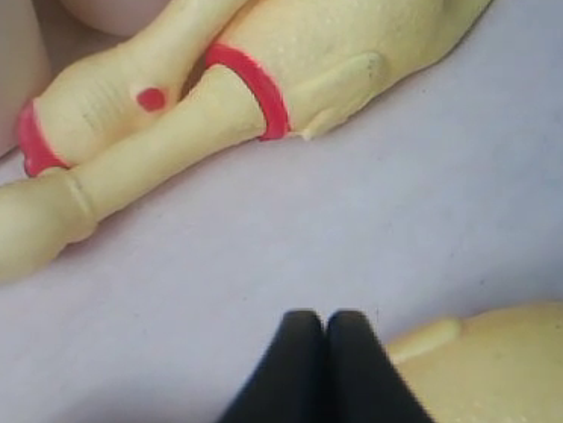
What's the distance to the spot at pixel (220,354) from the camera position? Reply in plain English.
It's about 333 mm away.
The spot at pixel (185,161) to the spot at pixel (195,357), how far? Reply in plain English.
~85 mm
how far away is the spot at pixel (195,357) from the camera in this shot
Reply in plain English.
Maybe 332 mm.
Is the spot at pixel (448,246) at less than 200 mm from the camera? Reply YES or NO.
NO.
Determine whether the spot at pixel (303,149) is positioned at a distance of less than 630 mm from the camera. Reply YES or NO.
YES.
